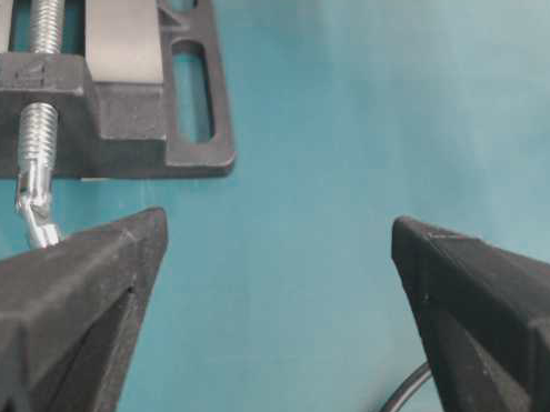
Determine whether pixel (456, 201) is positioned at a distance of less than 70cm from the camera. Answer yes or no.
Yes

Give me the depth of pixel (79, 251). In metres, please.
Pixel (79, 251) lies at roughly 0.123m from the camera.

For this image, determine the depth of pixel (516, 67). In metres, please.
The z-distance from the camera to pixel (516, 67) is 0.432m.

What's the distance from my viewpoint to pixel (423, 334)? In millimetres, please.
From the viewpoint of this photo, pixel (423, 334) is 145mm away.

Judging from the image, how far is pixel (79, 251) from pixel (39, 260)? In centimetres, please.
The segment joining pixel (79, 251) and pixel (39, 260) has a length of 0.8cm.

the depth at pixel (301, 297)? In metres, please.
From the viewpoint of this photo, pixel (301, 297) is 0.308m away.

